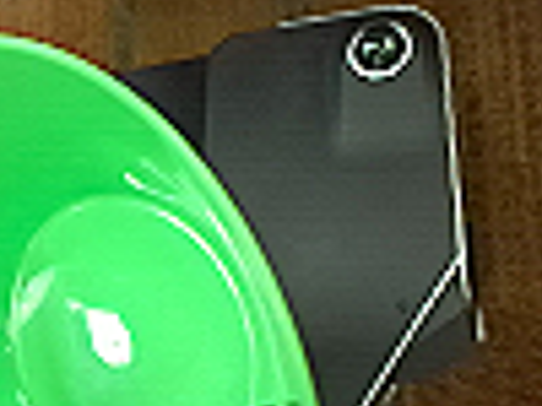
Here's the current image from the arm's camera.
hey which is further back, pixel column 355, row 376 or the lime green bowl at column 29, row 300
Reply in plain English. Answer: Given pixel column 355, row 376 and the lime green bowl at column 29, row 300, the farther one from the lens is pixel column 355, row 376.
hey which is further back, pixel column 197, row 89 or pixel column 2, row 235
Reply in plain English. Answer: Given pixel column 197, row 89 and pixel column 2, row 235, the farther one from the lens is pixel column 197, row 89.
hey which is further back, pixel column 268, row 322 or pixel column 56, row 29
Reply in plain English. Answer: Given pixel column 268, row 322 and pixel column 56, row 29, the farther one from the lens is pixel column 56, row 29.
